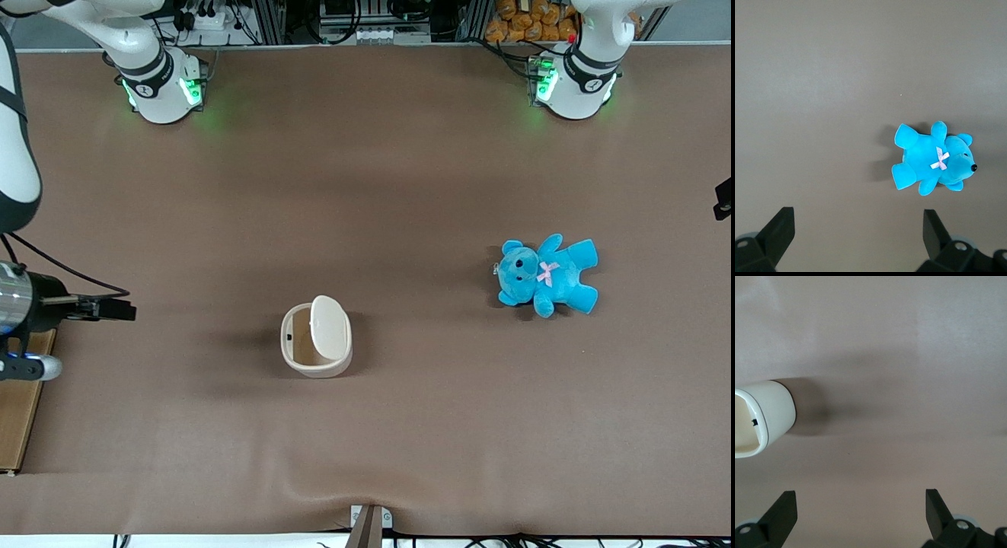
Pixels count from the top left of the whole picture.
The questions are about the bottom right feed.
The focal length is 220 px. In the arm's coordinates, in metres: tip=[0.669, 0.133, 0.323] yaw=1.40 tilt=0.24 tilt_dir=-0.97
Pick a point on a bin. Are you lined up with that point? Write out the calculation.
Bin: pixel (755, 418)
Going straight down, the gripper lands at: (899, 392)
Offset right in the picture ≈ -0.241 m
Offset up in the picture ≈ -0.019 m
Picture right, in the arm's axes = (cos(yaw), sin(yaw)) = (cos(1.40), sin(1.40)) = (0.170, 0.985)
Picture up, in the arm's axes = (-sin(yaw), cos(yaw)) = (-0.985, 0.170)
Move = offset right × picture right + offset up × picture up = -0.241 × (0.170, 0.985) + (-0.019) × (-0.985, 0.170) = (-0.022, -0.241) m
New position = tip + move = (0.669, 0.133) + (-0.022, -0.241) = (0.647, -0.108) m
Length of the move = √((-0.022)² + (-0.241)²) = 0.242 m
Lined up (within 0.02 m)? 0.242 ≥ 0.02, so no
